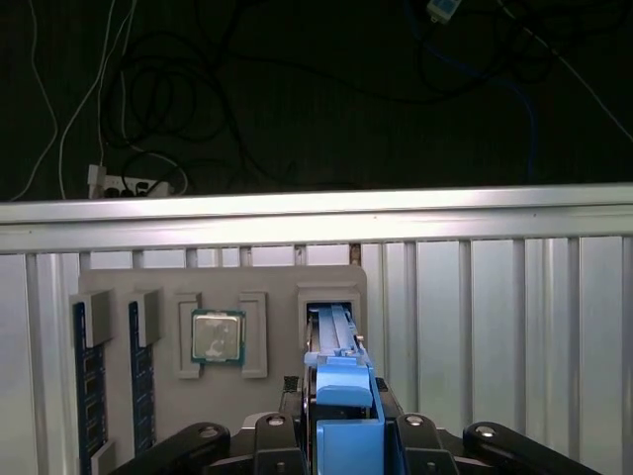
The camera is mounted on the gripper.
> Guess how far the processor chip at pixel (219, 337) is from the lens. Roughly is fine. Don't use digits.
two hundred sixty-seven millimetres
> What's the z-distance of the ribbed metal desk at pixel (495, 328) from the camera? Roughly is fine. Don't use digits.
two hundred eighty-five millimetres
> The spot at pixel (23, 54) and the grey holder tray at pixel (282, 282): which one is nearer to the camera?
the grey holder tray at pixel (282, 282)
> which of the spot at pixel (493, 179) and the spot at pixel (465, 259) does the camera see from farther away
the spot at pixel (493, 179)
> How far is the spot at pixel (316, 339) from where the picture was taken? Roughly is fine. Don't use digits.
one hundred eighty-eight millimetres
